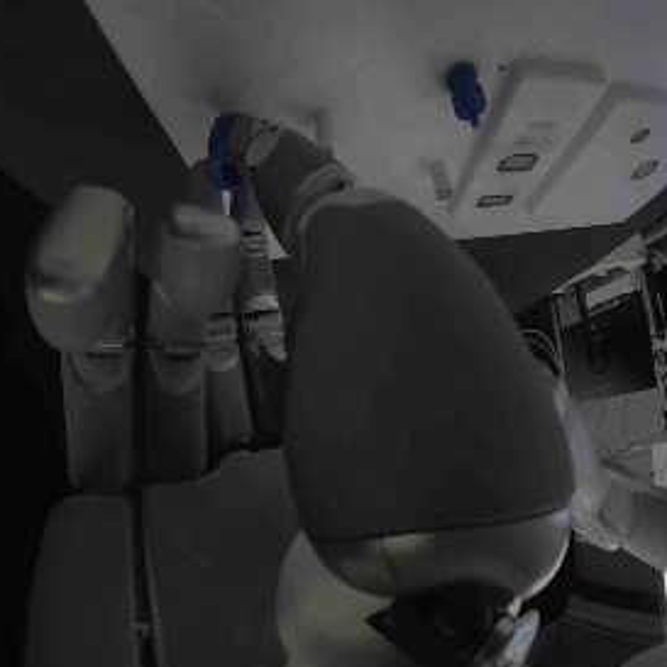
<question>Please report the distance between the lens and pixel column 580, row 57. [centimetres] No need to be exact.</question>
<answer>approximately 10 centimeters</answer>
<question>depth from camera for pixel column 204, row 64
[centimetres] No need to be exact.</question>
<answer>approximately 10 centimeters</answer>
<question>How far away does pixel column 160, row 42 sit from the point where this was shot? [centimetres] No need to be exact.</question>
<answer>approximately 9 centimeters</answer>
